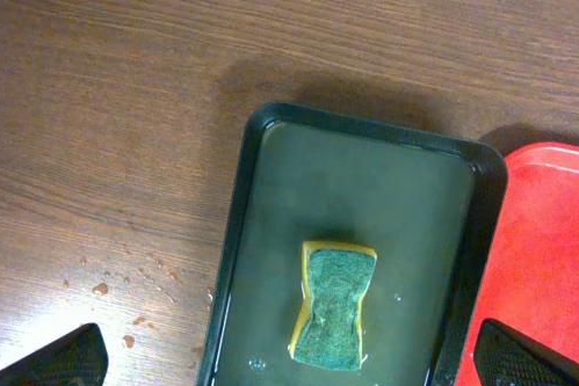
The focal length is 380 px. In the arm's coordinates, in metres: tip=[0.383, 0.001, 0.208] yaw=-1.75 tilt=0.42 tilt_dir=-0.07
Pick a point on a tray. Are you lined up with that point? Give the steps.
Tray: at (386, 187)
Going straight down, the gripper lands at: (305, 243)
Error right in the image ≈ 0.065 m
Error up in the image ≈ 0.044 m
Image right, in the arm's axes = (cos(yaw), sin(yaw)) = (cos(-1.75), sin(-1.75)) = (-0.178, -0.984)
Image up, in the arm's axes = (-sin(yaw), cos(yaw)) = (0.984, -0.178)
Move = error right * image right + error up * image up = 0.065 * (-0.178, -0.984) + 0.044 * (0.984, -0.178) = (0.032, -0.072) m
Goal = tip + move = (0.383, 0.001) + (0.032, -0.072) = (0.415, -0.071) m
Length of the move = sqrt(0.032^2 + (-0.072)^2) = 0.079 m
Lined up (within 0.02 m)? 0.079 >= 0.02, so no
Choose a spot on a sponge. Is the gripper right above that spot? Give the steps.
Sponge: at (337, 262)
Going straight down, the gripper lands at: (305, 243)
Error right in the image ≈ 0.025 m
Error up in the image ≈ -0.013 m
Image right, in the arm's axes = (cos(yaw), sin(yaw)) = (cos(-1.75), sin(-1.75)) = (-0.178, -0.984)
Image up, in the arm's axes = (-sin(yaw), cos(yaw)) = (0.984, -0.178)
Move = error right * image right + error up * image up = 0.025 * (-0.178, -0.984) + (-0.013) * (0.984, -0.178) = (-0.017, -0.022) m
Goal = tip + move = (0.383, 0.001) + (-0.017, -0.022) = (0.366, -0.021) m
Length of the move = sqrt((-0.017)^2 + (-0.022)^2) = 0.028 m
Lined up (within 0.02 m)? 0.028 >= 0.02, so no
